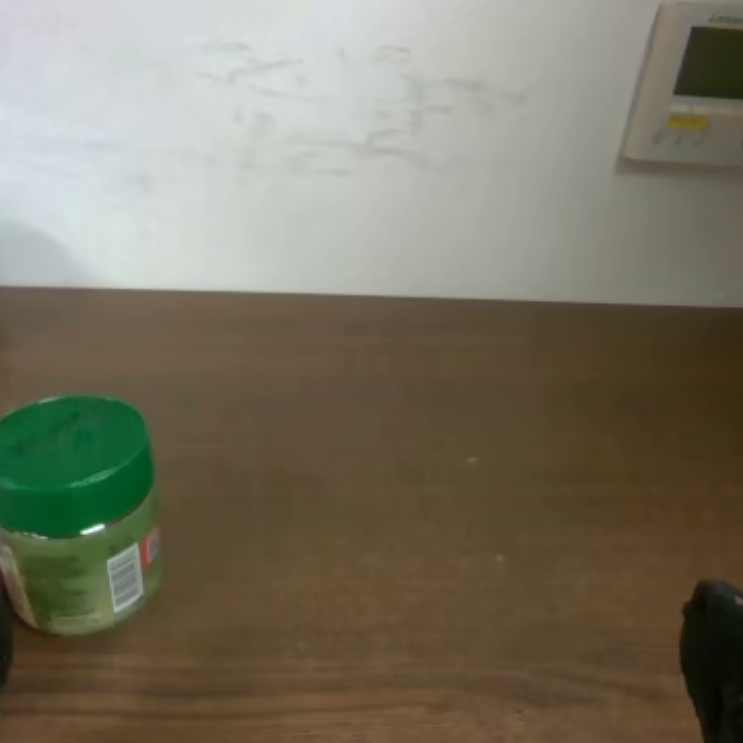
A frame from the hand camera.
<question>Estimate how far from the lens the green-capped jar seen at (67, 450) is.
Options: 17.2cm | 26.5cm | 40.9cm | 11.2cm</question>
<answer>26.5cm</answer>
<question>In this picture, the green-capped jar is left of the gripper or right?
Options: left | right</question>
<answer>left</answer>
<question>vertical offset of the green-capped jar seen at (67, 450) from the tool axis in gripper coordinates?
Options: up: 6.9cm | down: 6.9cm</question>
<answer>down: 6.9cm</answer>
